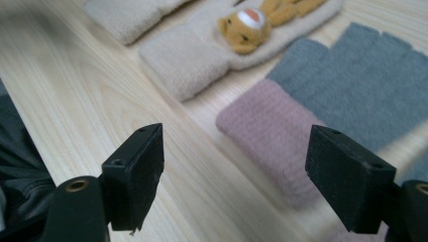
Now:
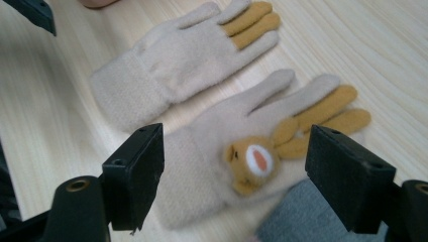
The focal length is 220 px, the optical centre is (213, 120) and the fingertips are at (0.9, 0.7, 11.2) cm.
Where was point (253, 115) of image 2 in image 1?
[239, 6]
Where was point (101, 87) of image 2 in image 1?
[95, 7]
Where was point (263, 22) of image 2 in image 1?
out of view
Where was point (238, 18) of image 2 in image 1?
out of view
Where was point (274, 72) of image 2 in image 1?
out of view
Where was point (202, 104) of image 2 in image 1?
[189, 13]
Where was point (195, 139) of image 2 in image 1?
[189, 27]
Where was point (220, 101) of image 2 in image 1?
[206, 5]
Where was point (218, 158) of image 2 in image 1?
[215, 37]
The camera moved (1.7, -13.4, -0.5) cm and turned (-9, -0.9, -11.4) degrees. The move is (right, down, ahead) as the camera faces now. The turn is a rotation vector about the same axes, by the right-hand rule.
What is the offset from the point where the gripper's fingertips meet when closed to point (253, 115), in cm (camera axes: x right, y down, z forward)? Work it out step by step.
Same point in image 1: (239, 6)
Lens distortion: small
Without the rotation = (239, 6) rotated by (9, 0.9, 11.4) degrees = (273, -33)
Shift in y = -33 - 115 = -148 px
Pixels from centre = -33 - 120 = -153 px
Depth = (focal length * move down - pixels from centre * move ahead) / shift = (220 * (-13.4) - (-153) * (-0.5)) / (-148) = (-2948 - 76.5) / (-148) = -3024.5 / (-148) = 20.4 cm
Right of the camera = (x - centre x) * depth / focal length = (253 - 213) * 20.4 / 220 = 3.7 cm
Down from the camera = (y - centre y) * depth / focal length = (115 - 120) * 20.4 / 220 = -0.5 cm
From the fingertips = (right, down, depth) - fingertips = (3.7, -0.5, 20.4) - (0.9, 0.7, 11.2) = (2.8, -1.2, 9.2) cm
Would the fingertips close on that exact spot? no
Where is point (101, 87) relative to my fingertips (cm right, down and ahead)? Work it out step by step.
Same point in image 1: (95, 7)
Lens distortion: small
Without the rotation = (95, 7) rotated by (9, 0.9, 11.4) degrees = (117, -64)
Shift in y = -64 - 87 = -151 px
Pixels from centre = -64 - 120 = -184 px
Depth = (focal length * move down - pixels from centre * move ahead) / shift = (220 * (-13.4) - (-184) * (-0.5)) / (-151) = (-2948 - 92) / (-151) = -3040 / (-151) = 20.1 cm
Right of the camera = (x - centre x) * depth / focal length = (101 - 213) * 20.1 / 220 = -10.2 cm
Down from the camera = (y - centre y) * depth / focal length = (87 - 120) * 20.1 / 220 = -3.0 cm
From the fingertips = (right, down, depth) - fingertips = (-10.2, -3.0, 20.1) - (0.9, 0.7, 11.2) = (-11.1, -3.7, 8.9) cm
Would the fingertips close on that exact spot? no
